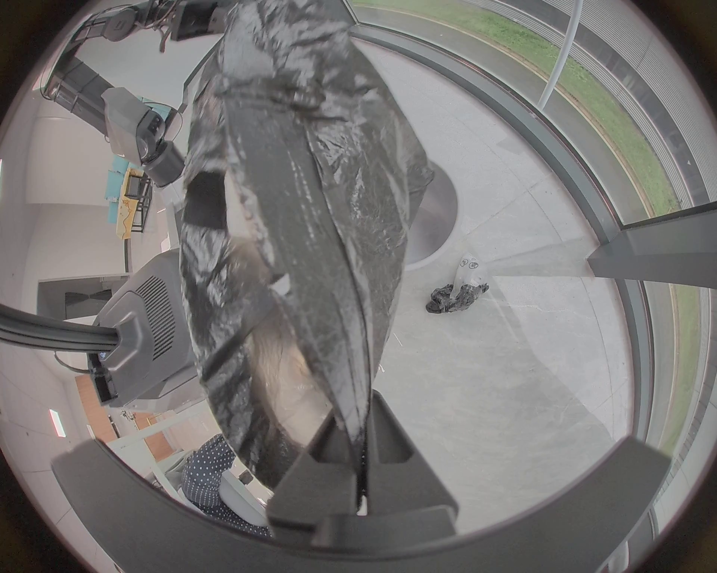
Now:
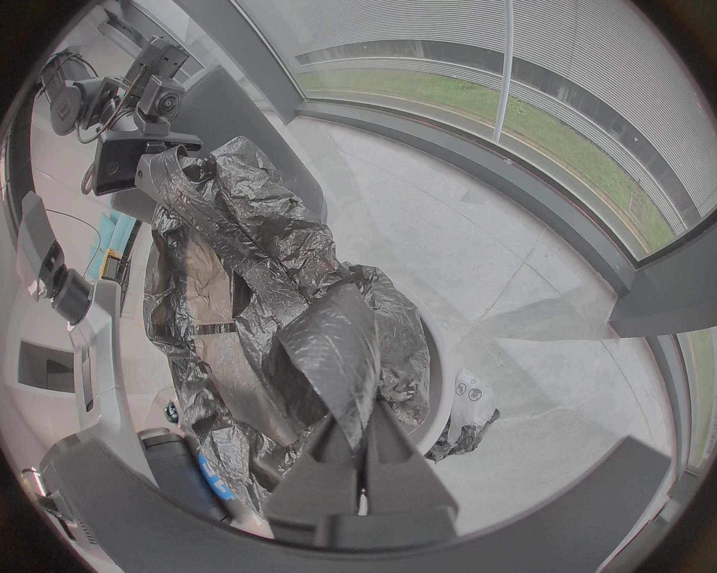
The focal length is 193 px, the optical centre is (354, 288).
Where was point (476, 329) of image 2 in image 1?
[481, 227]
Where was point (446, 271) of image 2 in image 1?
[467, 181]
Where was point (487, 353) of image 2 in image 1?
[487, 246]
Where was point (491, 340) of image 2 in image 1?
[491, 237]
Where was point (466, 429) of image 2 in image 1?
[464, 287]
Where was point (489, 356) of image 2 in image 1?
[488, 248]
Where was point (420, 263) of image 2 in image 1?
[449, 172]
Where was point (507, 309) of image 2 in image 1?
[507, 219]
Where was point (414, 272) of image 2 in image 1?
hidden
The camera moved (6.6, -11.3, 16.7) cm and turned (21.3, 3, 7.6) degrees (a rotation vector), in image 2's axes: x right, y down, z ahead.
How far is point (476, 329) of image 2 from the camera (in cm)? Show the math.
Match in image 1: (481, 227)
Lens distortion: too large to triangulate
Estimated depth ~ 34.1 cm
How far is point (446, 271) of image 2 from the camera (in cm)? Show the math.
Match in image 1: (467, 181)
Lens distortion: too large to triangulate
Estimated depth ~ 37.7 cm
